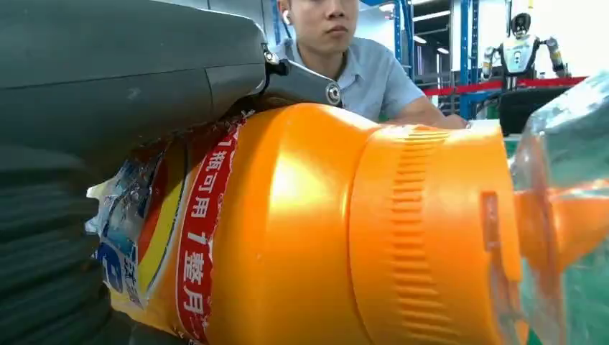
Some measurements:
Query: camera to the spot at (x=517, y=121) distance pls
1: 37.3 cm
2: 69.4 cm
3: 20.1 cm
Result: 2
